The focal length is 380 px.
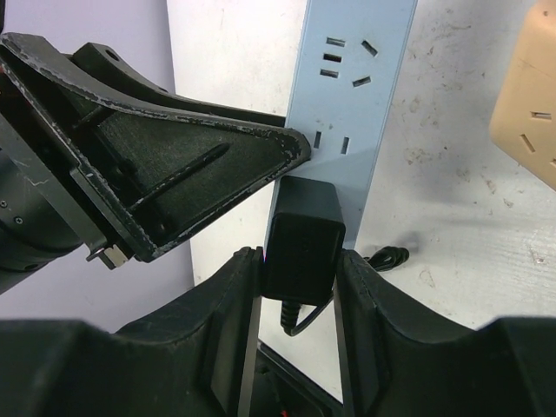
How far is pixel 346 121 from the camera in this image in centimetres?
16.3

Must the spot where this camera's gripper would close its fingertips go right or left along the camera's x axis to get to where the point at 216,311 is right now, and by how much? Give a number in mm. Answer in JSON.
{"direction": "left", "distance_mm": 21}

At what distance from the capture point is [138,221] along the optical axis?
16.3cm

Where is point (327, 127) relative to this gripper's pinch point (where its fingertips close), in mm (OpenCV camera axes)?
(14, -54, 16)

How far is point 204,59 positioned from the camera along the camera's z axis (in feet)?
1.653

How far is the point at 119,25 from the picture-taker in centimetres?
58.9

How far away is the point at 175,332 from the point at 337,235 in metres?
0.078

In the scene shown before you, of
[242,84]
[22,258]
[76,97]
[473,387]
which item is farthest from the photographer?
[242,84]

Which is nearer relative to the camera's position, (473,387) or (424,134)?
(473,387)

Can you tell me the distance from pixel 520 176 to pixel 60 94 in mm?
217

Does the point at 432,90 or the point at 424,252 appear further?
the point at 424,252

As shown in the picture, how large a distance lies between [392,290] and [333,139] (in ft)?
0.289

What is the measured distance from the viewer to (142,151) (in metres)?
0.166

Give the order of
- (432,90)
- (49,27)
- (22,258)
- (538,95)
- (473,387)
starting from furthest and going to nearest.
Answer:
(49,27) → (432,90) → (22,258) → (538,95) → (473,387)

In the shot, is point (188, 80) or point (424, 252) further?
point (188, 80)

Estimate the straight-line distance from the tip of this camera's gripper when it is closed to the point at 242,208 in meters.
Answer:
0.321

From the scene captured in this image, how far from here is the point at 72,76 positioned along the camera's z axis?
6.05 inches

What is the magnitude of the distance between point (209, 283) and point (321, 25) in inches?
4.48

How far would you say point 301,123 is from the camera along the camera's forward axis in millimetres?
167

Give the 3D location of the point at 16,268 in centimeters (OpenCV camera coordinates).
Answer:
(-12.9, 3.0, 19.5)

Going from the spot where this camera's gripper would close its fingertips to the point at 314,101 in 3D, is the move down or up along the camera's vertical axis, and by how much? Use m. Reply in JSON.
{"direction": "up", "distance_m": 0.065}

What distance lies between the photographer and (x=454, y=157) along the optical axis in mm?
215

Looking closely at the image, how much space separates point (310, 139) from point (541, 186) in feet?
0.388

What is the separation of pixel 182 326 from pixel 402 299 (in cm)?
5.1

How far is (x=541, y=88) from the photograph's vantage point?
114 millimetres

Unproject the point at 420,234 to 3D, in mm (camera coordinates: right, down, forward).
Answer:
(95, 17, 244)

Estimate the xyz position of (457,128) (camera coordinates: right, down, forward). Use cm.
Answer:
(10.4, -4.7, 21.1)
